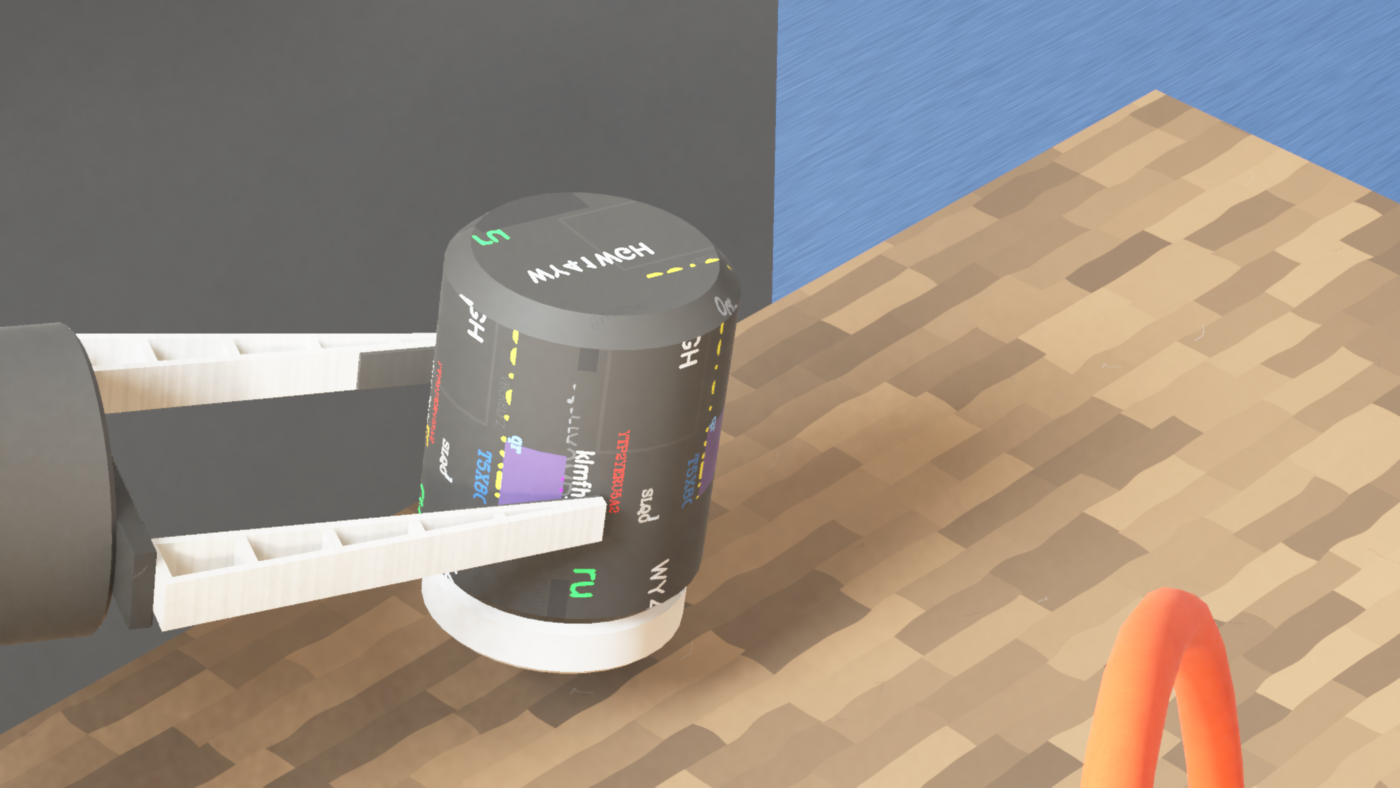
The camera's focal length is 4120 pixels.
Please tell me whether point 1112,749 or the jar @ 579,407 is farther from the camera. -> That's the jar @ 579,407.
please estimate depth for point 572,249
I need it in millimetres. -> Maybe 1011 mm.
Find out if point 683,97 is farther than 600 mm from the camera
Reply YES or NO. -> YES
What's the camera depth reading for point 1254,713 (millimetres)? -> Depth: 1075 mm.
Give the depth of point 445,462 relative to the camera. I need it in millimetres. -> Roughly 1019 mm.
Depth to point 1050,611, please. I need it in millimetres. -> Estimated at 1110 mm.
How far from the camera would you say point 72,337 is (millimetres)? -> Close to 974 mm.
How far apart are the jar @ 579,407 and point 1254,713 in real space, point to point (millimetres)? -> It's about 209 mm.
